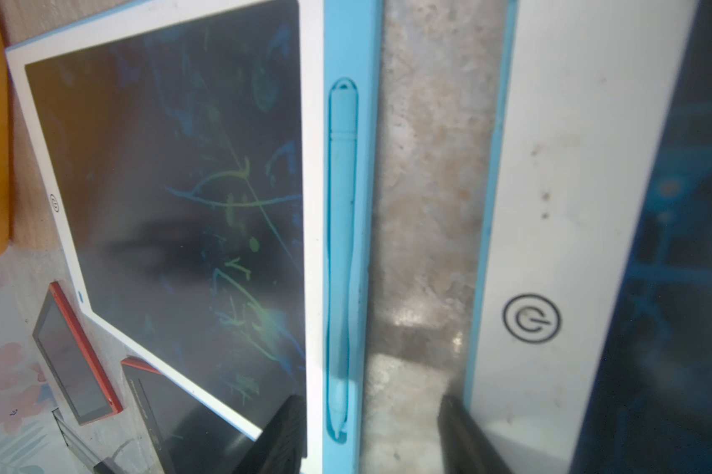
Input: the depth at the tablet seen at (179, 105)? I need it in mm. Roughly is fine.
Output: 115 mm
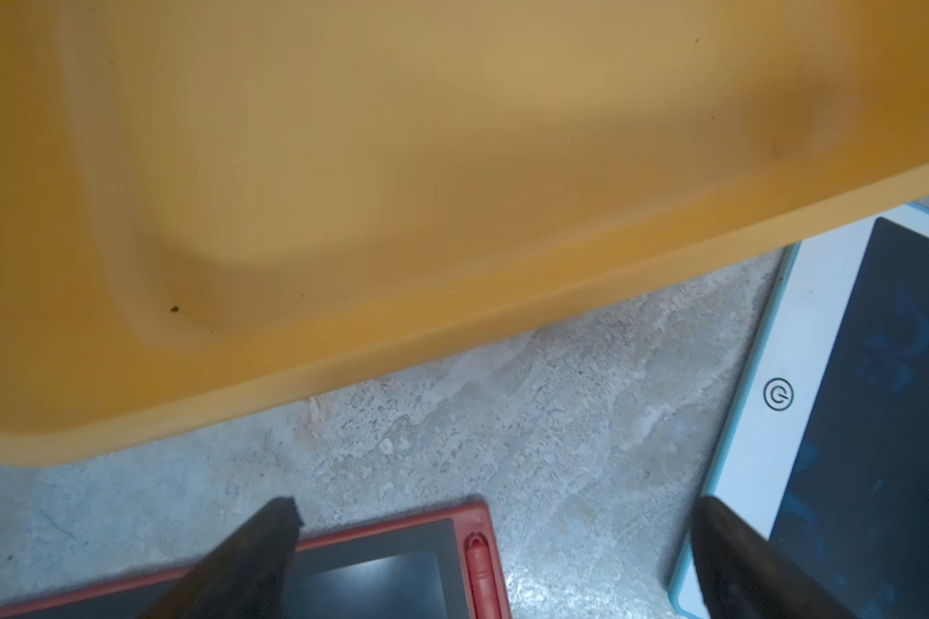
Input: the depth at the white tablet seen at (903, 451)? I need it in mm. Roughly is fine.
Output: 168 mm
